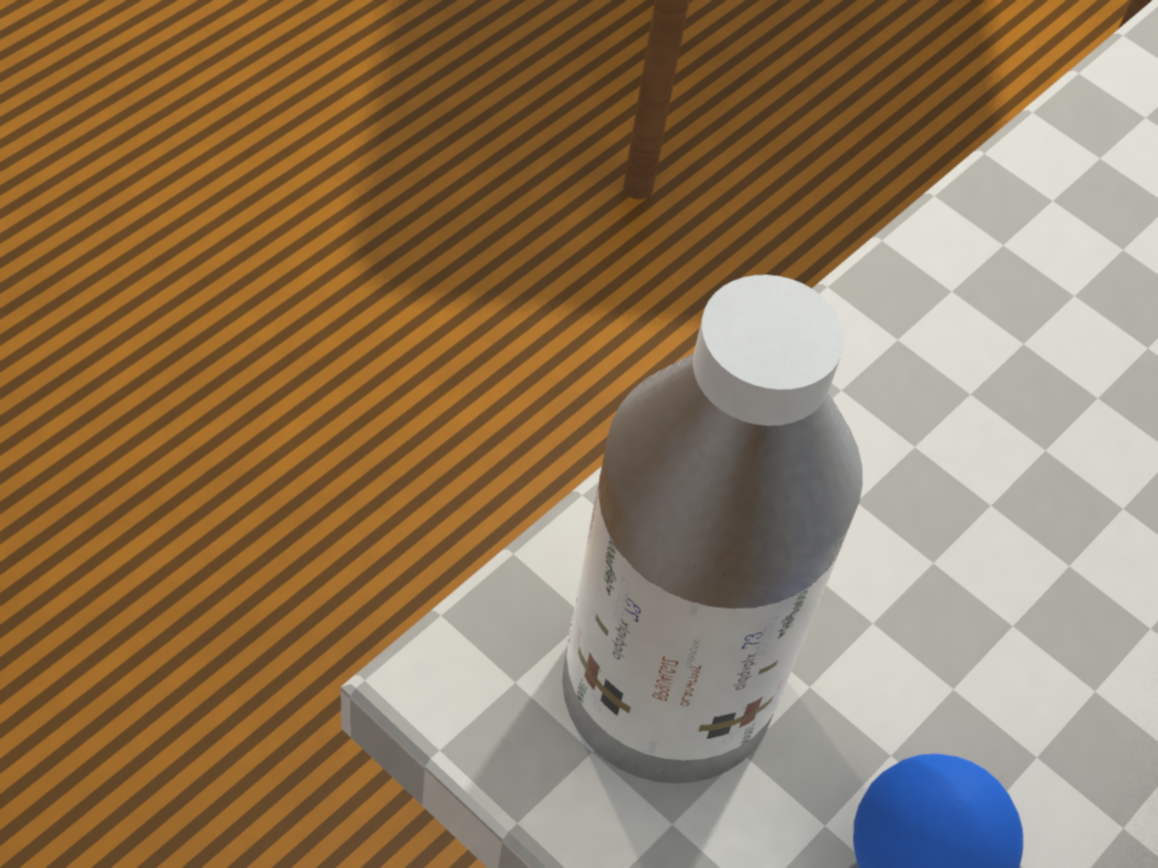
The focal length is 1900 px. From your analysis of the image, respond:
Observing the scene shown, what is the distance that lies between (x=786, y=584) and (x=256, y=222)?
51.56 inches

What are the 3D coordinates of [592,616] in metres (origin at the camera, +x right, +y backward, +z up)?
(0.003, -0.472, -0.045)

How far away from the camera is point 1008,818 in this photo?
473 millimetres

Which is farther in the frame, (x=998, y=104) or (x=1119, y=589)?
(x=998, y=104)

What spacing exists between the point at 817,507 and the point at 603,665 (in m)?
0.09

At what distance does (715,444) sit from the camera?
1.333 ft

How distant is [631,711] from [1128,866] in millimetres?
144

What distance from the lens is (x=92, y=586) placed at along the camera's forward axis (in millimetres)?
1456

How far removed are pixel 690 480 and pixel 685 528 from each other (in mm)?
11

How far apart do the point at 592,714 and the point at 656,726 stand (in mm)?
23

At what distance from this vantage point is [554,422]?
1585 mm

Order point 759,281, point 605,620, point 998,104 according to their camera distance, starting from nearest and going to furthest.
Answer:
point 759,281, point 605,620, point 998,104

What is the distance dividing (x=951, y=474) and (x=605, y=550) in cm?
17.0

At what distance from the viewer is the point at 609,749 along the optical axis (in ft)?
1.66

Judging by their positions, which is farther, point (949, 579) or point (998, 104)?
point (998, 104)

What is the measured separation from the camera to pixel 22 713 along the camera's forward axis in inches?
54.80

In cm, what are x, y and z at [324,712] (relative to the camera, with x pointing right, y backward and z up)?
(-18.9, -141.6, -20.7)

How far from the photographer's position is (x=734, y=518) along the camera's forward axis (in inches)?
16.24

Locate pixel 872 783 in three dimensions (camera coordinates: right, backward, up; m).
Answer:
(0.075, -0.488, -0.090)

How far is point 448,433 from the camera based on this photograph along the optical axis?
1.57 m

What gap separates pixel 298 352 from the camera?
1.60m

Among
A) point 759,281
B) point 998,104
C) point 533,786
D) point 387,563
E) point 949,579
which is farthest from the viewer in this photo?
point 998,104

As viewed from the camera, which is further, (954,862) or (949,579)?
(949,579)
